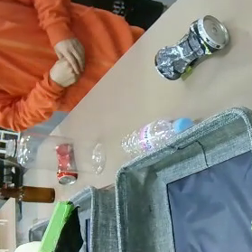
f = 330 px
Measured in 3D, the distance from point (105, 37) to the Can basket located at (216, 210) is 74.3 cm.
Along the optical axis, point (132, 105) is offset behind the Can basket located at (216, 210) by 26.7 cm.
Checking point (61, 54) against point (179, 94), the farther from the camera turns out to be point (61, 54).
The scene depth at point (105, 37) is 103.5 cm.
Point (142, 104) appears at a camera distance of 67.4 cm.
